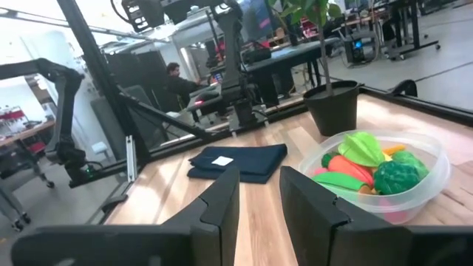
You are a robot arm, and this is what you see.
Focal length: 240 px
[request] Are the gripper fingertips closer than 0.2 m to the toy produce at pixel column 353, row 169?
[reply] No
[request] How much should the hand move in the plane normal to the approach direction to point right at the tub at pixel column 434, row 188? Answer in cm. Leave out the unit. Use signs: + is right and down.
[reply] (20.2, 8.9)
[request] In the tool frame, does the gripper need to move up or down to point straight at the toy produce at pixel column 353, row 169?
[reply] down
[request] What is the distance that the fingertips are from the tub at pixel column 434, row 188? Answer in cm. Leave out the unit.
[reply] 25.4
